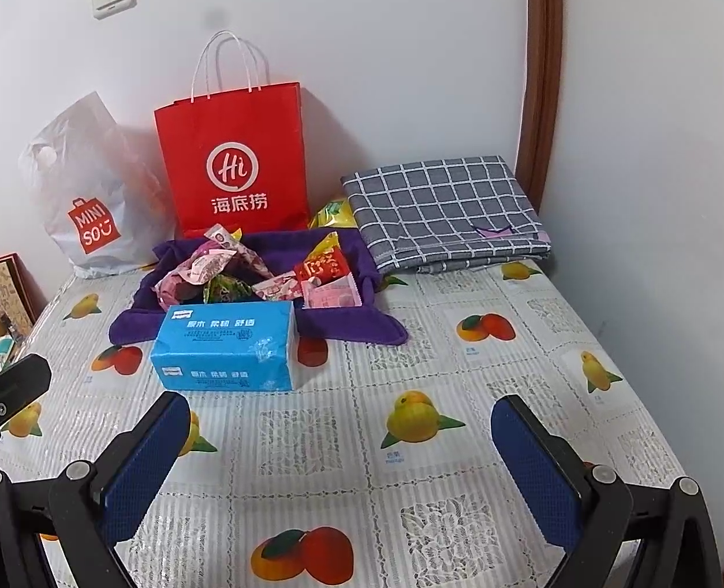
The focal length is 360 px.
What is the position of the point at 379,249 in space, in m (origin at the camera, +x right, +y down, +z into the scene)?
(0.026, -0.067, 0.531)

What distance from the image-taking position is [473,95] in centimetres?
59.7

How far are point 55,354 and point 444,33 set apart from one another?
85.4 cm

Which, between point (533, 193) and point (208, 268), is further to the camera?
point (533, 193)

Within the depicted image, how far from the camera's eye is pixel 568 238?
629mm

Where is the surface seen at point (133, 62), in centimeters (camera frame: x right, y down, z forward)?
(-40.4, -42.1, 43.9)

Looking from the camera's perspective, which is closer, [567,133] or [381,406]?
[381,406]

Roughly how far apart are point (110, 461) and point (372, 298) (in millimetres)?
382

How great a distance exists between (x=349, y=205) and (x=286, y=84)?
24.2cm

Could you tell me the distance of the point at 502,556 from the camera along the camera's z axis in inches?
8.70

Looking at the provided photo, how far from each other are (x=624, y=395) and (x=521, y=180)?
0.520 metres

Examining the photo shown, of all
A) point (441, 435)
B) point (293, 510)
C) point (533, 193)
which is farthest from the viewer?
point (533, 193)

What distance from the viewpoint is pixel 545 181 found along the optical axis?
67.1 centimetres

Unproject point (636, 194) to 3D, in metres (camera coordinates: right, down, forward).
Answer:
(0.442, -0.156, 0.427)

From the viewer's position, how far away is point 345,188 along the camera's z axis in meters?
0.620

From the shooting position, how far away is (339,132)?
0.613m

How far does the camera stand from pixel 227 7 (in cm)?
42.4

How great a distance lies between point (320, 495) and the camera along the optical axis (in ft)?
0.897

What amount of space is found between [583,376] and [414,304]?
0.817 feet

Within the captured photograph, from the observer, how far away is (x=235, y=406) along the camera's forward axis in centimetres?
34.9

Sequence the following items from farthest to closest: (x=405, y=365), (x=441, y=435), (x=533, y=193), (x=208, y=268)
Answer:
(x=533, y=193)
(x=208, y=268)
(x=405, y=365)
(x=441, y=435)

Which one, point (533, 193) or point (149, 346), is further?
point (533, 193)

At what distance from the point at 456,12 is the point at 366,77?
0.736ft
